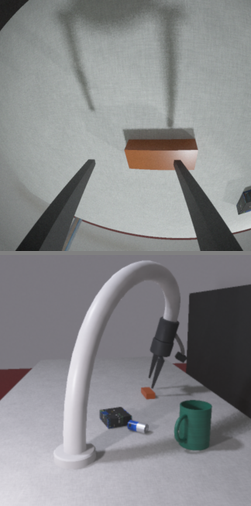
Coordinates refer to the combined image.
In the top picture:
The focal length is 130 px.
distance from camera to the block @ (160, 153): 138 mm
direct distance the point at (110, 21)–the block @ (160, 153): 150 mm
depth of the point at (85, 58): 128 mm
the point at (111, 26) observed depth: 103 mm
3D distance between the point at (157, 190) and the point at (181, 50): 219 mm
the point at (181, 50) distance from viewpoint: 98 mm
